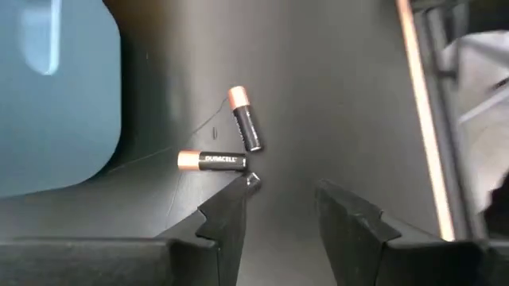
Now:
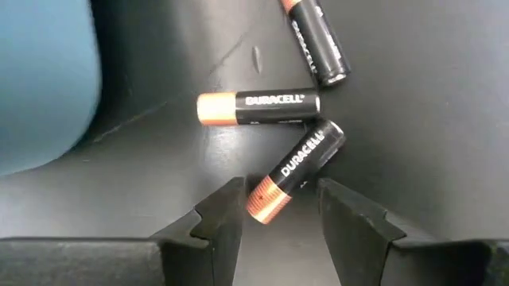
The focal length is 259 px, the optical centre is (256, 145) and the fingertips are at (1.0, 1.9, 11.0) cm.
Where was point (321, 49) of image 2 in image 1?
[248, 132]
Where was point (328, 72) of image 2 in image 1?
[251, 145]
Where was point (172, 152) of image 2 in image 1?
[157, 184]
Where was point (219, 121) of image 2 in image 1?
[189, 167]
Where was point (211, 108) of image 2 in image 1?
[185, 159]
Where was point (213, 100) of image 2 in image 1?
[187, 155]
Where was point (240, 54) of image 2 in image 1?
[205, 129]
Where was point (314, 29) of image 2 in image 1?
[245, 122]
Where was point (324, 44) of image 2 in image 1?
[249, 130]
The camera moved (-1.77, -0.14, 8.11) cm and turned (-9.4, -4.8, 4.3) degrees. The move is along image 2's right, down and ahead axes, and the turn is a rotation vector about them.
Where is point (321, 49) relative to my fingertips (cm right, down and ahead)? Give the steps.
In image 1: (248, 132)
Lens distortion: small
Without the rotation = (248, 132) rotated by (9.4, 4.8, -4.3) degrees = (267, 88)
Disparity in x = 267 - 321 = -54 px
Pixels from centre = 267 - 256 = 11 px
Depth = (focal length * move right - pixels from centre * move ahead) / disparity = (259 * (-1.77) - 11 * 8.11) / (-54) = (-458.43 - 89.21) / (-54) = -547.64 / (-54) = 10.1 cm
Right of the camera = (x - centre x) * depth / focal length = (321 - 256) * 10.1 / 259 = 2.5 cm
Down from the camera = (y - centre y) * depth / focal length = (49 - 145) * 10.1 / 259 = -3.7 cm
From the fingertips = (right, down, depth) - fingertips = (2.5, -3.7, 10.1) - (1.0, 1.9, 11.0) = (1.5, -5.6, -0.9) cm
Between the fingers? no
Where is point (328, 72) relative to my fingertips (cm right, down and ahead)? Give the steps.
In image 1: (251, 145)
Lens distortion: small
Without the rotation = (251, 145) rotated by (9.4, 4.8, -4.3) degrees = (271, 102)
Disparity in x = 271 - 328 = -57 px
Pixels from centre = 271 - 256 = 15 px
Depth = (focal length * move right - pixels from centre * move ahead) / disparity = (259 * (-1.77) - 15 * 8.11) / (-57) = (-458.43 - 121.65) / (-57) = -580.08 / (-57) = 10.2 cm
Right of the camera = (x - centre x) * depth / focal length = (328 - 256) * 10.2 / 259 = 2.8 cm
Down from the camera = (y - centre y) * depth / focal length = (72 - 145) * 10.2 / 259 = -2.9 cm
From the fingertips = (right, down, depth) - fingertips = (2.8, -2.9, 10.2) - (1.0, 1.9, 11.0) = (1.8, -4.8, -0.8) cm
Between the fingers? no
